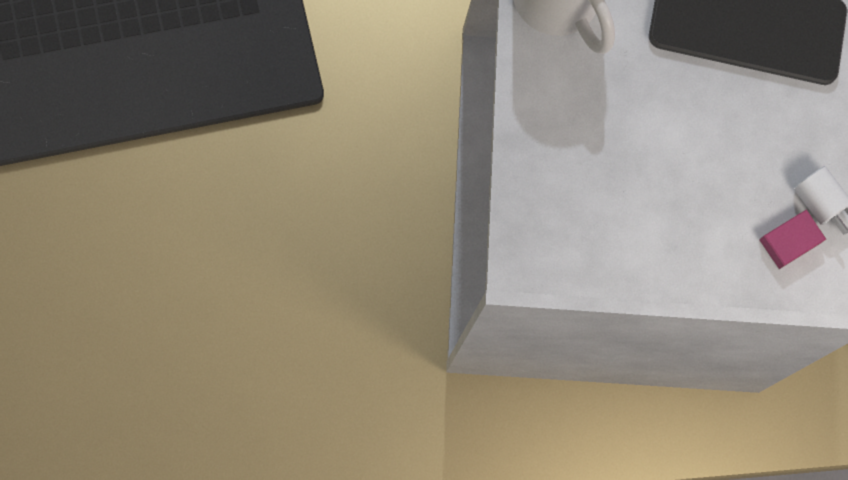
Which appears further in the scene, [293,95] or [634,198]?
[293,95]

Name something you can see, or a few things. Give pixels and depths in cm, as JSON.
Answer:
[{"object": "block", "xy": [792, 239], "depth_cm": 123.2}, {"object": "charger", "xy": [824, 197], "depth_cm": 123.1}]

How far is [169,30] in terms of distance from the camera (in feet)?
5.08

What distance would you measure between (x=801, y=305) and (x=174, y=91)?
2.064 feet

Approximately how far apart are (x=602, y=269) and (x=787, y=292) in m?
0.14

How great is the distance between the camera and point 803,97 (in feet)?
4.19

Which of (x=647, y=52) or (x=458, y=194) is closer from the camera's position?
(x=647, y=52)

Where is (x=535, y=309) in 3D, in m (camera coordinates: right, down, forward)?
(0.083, 0.052, 1.223)

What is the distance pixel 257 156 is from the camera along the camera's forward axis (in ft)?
5.05

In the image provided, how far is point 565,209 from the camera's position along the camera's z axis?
1.24 m

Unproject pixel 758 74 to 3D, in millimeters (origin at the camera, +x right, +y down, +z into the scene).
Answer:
(262, -130, 1279)

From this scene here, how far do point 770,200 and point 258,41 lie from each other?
0.54 metres

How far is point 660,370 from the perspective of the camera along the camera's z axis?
1439 millimetres

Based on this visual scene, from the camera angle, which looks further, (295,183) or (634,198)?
(295,183)

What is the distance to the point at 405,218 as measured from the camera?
1536mm

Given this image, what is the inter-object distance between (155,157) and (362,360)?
0.27m

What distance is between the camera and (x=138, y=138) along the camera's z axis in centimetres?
152.9

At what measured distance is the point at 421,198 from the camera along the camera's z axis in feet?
5.06
